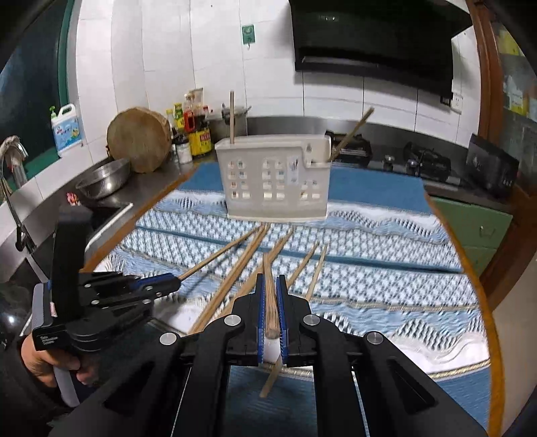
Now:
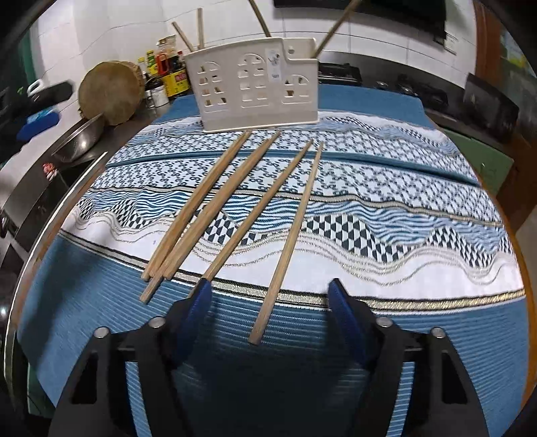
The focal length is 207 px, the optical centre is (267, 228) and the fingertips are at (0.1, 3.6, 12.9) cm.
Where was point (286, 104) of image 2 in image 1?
[300, 204]
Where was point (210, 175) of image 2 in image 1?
[235, 270]
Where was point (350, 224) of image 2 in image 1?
[337, 322]
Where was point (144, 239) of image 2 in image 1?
[180, 314]
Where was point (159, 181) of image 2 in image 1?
[190, 262]
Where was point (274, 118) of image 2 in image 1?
[289, 214]
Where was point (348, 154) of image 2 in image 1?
[346, 258]
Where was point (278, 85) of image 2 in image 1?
[295, 188]
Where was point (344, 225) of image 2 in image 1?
[332, 322]
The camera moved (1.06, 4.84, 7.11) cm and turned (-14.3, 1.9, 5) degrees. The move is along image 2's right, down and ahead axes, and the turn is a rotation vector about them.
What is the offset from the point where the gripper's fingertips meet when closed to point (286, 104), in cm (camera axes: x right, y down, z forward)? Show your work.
Match in image 1: (300, 204)
Lens distortion: too large to triangulate
Depth by eye ~ 26.5 cm
Right of the camera ~ 2.8 cm
Down from the camera ~ -18.3 cm
From the fingertips = (right, down, depth) - fingertips = (2.8, -18.3, 26.5) - (0.1, 3.6, 12.9) = (2.7, -21.9, 13.6) cm
Is that point where the fingertips would close? no
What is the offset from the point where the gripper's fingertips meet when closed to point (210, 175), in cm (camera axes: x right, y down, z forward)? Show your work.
Match in image 1: (235, 270)
Lens distortion: small
Without the rotation = (235, 270) rotated by (14.3, -1.9, -5) degrees = (230, 221)
Disparity in y = 221 - 175 = 46 px
Pixels from centre = 221 - 228 = -7 px
Depth = (focal length * move down - pixels from centre * move ahead) / disparity = (207 * 4.84 - (-7) * 7.11) / 46 = (1001.88 - (-49.77)) / 46 = 1051.65 / 46 = 22.9 cm
Right of the camera ~ -6.6 cm
Down from the camera ~ -6.1 cm
From the fingertips = (right, down, depth) - fingertips = (-6.6, -6.1, 22.9) - (0.1, 3.6, 12.9) = (-6.7, -9.7, 10.0) cm
Is that point where the fingertips would close? no
